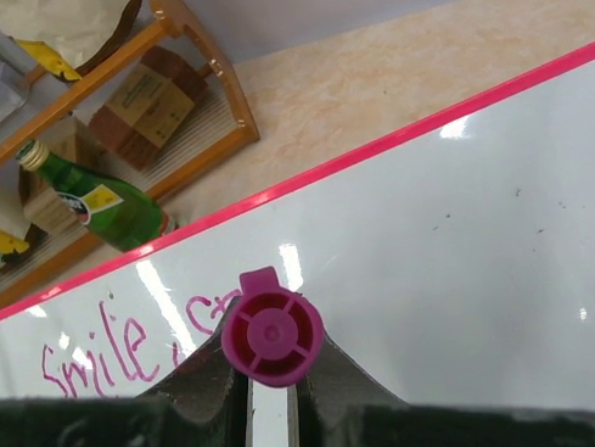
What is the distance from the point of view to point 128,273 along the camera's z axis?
0.791 ft

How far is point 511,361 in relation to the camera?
0.619ft

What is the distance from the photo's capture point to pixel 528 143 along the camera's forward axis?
0.180 meters

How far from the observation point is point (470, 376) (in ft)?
0.639

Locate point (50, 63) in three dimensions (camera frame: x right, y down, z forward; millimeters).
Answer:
(-260, -167, 498)

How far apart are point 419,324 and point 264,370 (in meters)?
0.131

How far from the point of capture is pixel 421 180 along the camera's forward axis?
7.58 inches

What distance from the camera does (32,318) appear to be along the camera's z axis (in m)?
0.266

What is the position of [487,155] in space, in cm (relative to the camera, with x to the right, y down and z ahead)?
(7.3, -2.6, 18.4)

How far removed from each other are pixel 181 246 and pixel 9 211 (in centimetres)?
52.9

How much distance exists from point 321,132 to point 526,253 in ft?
1.201

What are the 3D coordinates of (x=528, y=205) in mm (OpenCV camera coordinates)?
(88, -7, 183)

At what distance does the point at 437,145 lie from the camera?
0.189 meters

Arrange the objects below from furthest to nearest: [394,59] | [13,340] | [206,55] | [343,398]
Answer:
[206,55] → [394,59] → [13,340] → [343,398]

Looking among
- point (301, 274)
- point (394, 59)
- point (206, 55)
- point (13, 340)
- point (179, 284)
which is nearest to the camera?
point (301, 274)

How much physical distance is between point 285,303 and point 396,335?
0.128 metres

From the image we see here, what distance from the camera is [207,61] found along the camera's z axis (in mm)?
589

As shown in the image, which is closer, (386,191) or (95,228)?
(386,191)

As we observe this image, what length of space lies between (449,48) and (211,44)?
0.293m

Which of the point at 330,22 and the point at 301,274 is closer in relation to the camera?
the point at 301,274

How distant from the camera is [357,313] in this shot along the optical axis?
0.207 metres

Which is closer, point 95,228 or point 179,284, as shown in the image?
point 179,284

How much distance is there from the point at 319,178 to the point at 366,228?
2.9cm
